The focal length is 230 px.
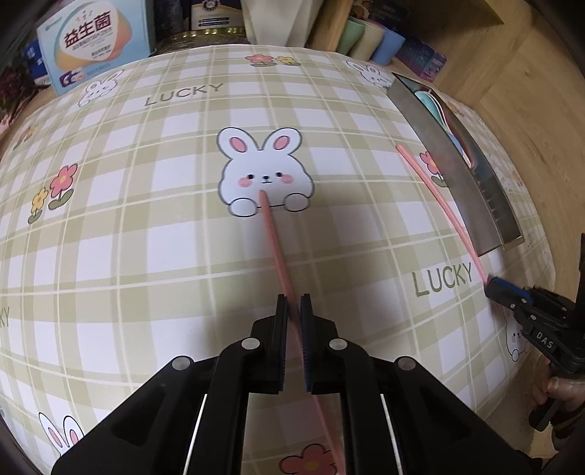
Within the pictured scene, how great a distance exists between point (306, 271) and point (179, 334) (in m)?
0.088

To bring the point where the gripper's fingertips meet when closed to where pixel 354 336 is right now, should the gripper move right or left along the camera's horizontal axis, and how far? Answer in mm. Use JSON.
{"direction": "right", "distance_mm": 41}

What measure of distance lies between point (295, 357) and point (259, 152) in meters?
0.154

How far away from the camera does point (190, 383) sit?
6.2 centimetres

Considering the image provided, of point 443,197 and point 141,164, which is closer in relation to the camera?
point 141,164

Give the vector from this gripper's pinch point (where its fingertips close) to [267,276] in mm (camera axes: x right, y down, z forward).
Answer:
(-14, -14, 6)

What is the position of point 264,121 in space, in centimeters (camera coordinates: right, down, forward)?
(-2.4, -11.4, 18.8)

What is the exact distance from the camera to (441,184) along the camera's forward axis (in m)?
0.211

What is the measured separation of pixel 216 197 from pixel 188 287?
6.5 centimetres

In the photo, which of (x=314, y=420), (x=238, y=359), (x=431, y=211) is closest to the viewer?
(x=238, y=359)

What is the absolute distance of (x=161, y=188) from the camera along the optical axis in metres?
0.144

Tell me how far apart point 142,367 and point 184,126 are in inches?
7.74

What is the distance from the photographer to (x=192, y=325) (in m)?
0.116

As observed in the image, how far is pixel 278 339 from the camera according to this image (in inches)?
3.41

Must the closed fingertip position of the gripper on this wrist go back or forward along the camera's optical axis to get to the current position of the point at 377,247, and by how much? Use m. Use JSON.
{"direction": "forward", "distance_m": 0.028}

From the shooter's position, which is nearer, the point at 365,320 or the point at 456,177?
the point at 365,320

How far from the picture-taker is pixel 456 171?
0.192 meters

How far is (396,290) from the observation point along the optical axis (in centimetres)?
14.9

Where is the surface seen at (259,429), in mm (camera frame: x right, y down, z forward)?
(-19, 111, 98)

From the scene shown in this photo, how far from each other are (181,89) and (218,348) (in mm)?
266

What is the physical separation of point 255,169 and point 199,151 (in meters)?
0.051

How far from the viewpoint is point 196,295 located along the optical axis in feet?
0.403

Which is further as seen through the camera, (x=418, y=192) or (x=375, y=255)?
(x=418, y=192)

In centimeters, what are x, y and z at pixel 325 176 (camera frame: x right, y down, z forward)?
(2.8, -5.3, 17.5)

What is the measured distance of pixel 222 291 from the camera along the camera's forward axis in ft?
0.417

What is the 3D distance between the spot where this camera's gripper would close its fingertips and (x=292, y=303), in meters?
0.003

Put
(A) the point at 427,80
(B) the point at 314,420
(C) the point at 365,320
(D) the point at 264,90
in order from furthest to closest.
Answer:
(A) the point at 427,80 → (D) the point at 264,90 → (C) the point at 365,320 → (B) the point at 314,420
